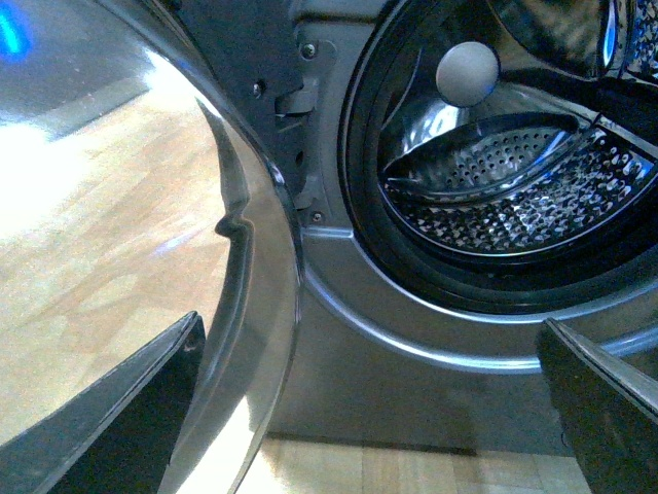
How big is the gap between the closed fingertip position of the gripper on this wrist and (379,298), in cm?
36.8

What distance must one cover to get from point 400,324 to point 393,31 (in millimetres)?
310

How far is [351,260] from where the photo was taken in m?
0.437

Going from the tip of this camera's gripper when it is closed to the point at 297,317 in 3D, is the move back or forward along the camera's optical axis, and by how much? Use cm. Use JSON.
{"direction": "forward", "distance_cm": 12.4}

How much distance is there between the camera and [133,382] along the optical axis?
2.84 inches

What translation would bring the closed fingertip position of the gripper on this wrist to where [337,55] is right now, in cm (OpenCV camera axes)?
(-0.3, -17.3, 21.7)

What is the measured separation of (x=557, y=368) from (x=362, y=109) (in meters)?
0.292

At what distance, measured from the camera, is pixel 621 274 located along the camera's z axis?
0.454 meters

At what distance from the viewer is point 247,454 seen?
22.8cm

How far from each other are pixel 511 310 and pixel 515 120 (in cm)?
37.8

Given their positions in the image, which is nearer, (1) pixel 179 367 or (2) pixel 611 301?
(1) pixel 179 367

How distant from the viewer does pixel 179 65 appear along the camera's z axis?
133 mm

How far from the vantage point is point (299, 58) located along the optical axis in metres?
0.317

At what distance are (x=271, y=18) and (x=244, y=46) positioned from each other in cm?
3.6

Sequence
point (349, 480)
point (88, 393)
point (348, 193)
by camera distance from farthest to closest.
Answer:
1. point (349, 480)
2. point (348, 193)
3. point (88, 393)

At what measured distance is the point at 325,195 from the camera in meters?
0.394

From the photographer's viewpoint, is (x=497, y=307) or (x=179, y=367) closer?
(x=179, y=367)

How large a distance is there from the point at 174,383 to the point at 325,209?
0.329m

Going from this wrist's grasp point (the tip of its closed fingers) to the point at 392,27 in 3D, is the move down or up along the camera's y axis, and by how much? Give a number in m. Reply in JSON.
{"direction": "up", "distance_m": 0.187}

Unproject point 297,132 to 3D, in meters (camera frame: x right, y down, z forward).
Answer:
(-0.024, -0.095, 0.322)

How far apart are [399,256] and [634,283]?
0.264 meters

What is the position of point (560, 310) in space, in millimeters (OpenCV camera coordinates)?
(269, 66, 473)

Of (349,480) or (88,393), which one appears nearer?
(88,393)

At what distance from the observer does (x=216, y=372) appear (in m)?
0.276

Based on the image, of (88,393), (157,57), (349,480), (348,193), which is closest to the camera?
(88,393)

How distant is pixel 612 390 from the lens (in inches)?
2.93

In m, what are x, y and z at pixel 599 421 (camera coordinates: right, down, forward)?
(0.052, 0.032, 0.078)
